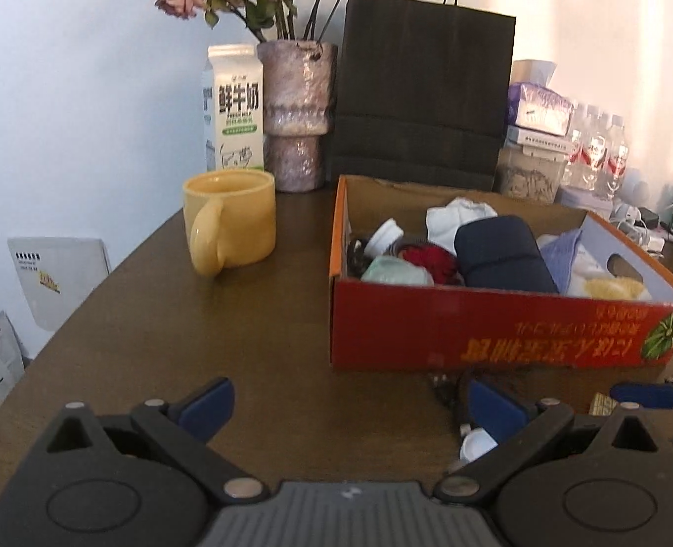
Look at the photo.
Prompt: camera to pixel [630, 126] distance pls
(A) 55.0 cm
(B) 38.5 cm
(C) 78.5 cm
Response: (A)

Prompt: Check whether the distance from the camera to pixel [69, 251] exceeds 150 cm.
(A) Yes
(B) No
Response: (B)

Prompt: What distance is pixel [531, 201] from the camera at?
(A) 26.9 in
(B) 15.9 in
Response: (B)

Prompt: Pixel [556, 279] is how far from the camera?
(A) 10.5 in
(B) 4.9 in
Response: (A)

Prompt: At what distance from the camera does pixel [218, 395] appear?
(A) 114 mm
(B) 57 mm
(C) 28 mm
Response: (A)

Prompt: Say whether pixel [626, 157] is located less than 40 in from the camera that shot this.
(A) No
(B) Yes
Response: (B)

